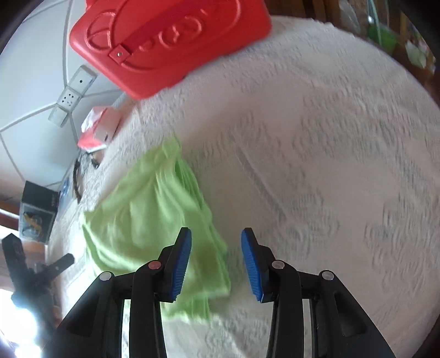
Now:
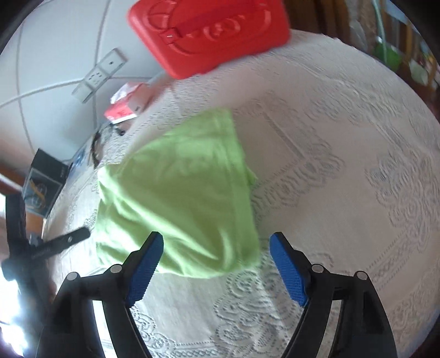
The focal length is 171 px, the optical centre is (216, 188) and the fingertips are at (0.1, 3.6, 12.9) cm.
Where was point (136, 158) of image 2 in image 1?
[108, 204]
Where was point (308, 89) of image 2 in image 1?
[297, 103]
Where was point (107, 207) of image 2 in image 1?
[90, 254]
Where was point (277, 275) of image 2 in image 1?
[249, 339]
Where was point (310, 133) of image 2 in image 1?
[297, 181]
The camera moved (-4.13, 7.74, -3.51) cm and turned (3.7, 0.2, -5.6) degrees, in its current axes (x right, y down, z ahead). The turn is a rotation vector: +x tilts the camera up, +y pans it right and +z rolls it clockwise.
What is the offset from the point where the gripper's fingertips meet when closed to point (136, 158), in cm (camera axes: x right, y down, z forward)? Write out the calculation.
Match in image 1: (108, 204)
Lens distortion: too large to triangulate
Estimated depth ≈ 23.8 cm
Right of the camera ≈ -12.3 cm
Down from the camera ≈ -4.5 cm
From the fingertips = (right, down, depth) - fingertips = (-12.3, -4.5, 23.8) - (0.1, 3.6, 12.9) = (-12.4, -8.1, 10.9) cm
If I closed now, would that point be between the fingertips? no
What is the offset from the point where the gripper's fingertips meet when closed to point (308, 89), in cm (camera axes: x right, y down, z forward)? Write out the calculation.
Match in image 1: (297, 103)
Lens distortion: too large to triangulate
Estimated depth ≈ 20.4 cm
Right of the camera ≈ 14.3 cm
Down from the camera ≈ -15.4 cm
From the fingertips = (right, down, depth) - fingertips = (14.3, -15.4, 20.4) - (0.1, 3.6, 12.9) = (14.2, -19.0, 7.5) cm
If I closed now, would that point be between the fingertips? no
